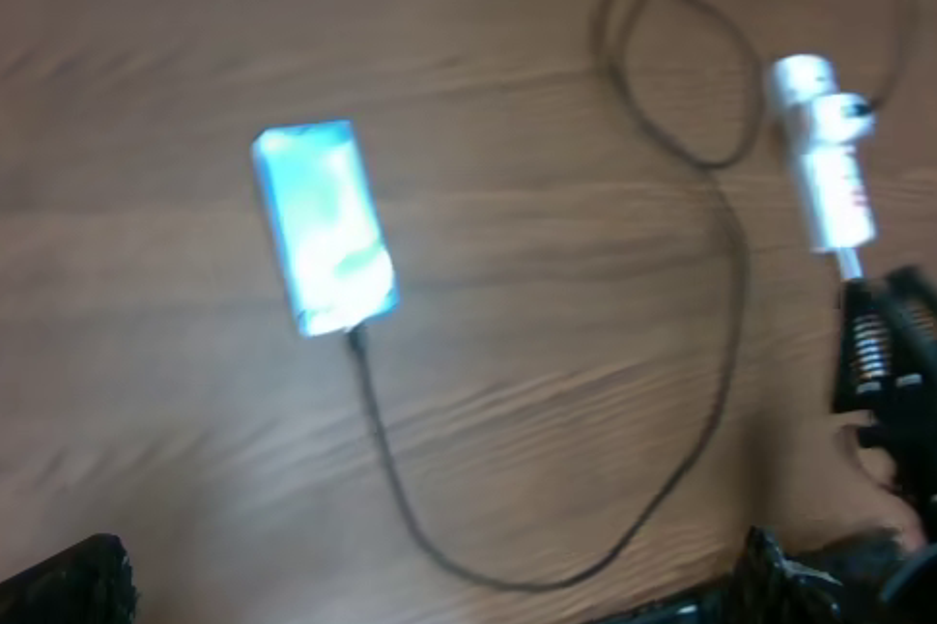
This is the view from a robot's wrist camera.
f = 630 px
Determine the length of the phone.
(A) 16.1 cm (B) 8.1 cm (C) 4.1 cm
A
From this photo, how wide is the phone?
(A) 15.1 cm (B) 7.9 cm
B
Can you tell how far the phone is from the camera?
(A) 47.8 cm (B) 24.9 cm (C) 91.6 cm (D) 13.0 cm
A
